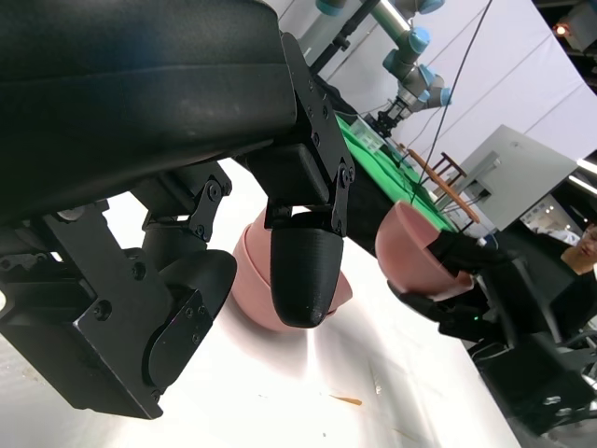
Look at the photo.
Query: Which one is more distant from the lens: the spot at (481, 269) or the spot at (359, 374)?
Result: the spot at (359, 374)
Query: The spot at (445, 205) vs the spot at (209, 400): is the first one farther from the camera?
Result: yes
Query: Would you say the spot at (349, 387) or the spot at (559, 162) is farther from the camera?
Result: the spot at (559, 162)
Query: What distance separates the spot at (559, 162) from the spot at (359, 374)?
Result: 140.2 cm
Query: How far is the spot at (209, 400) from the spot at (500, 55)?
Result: 231.8 cm
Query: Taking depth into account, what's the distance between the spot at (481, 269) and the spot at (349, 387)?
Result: 17.6 cm
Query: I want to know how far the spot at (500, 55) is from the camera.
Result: 198.9 cm
